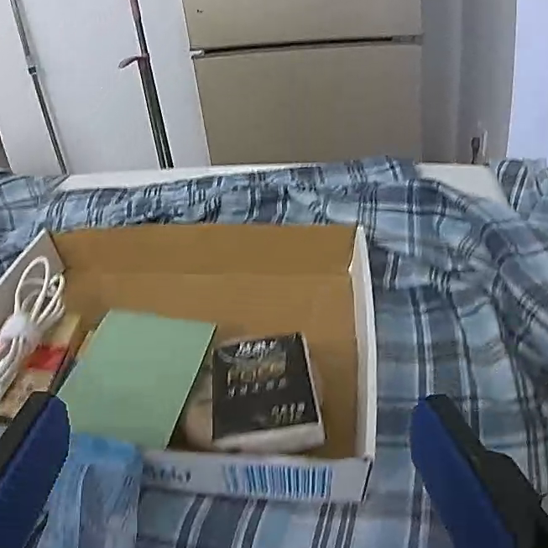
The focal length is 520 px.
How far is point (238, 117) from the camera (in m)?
1.179
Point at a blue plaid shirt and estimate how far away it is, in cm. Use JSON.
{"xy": [530, 330], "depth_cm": 25.7}
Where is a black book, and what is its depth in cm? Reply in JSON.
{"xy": [266, 388], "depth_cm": 23.5}
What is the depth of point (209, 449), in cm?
24.2
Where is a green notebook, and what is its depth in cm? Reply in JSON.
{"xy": [136, 380], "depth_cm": 27.0}
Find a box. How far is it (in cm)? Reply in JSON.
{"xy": [362, 338], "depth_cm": 27.3}
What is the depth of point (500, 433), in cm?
23.8
